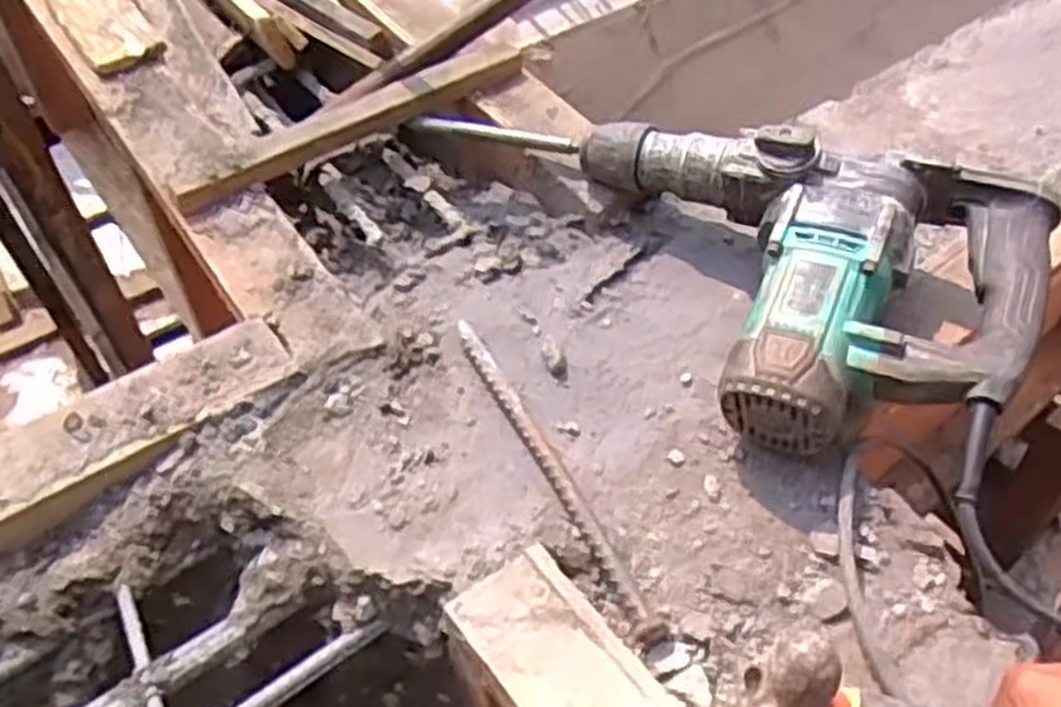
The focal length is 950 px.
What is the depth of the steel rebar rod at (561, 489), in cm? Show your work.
Edge pixels: (459, 321), (651, 629)
Real size ≈ 24.2 cm
Apparent size = √((651 − 459)² + (629 − 321)²) = 363 px
Depth = focal length × real size / apparent size = 950 × 24.2 / 363 = 63.3 cm
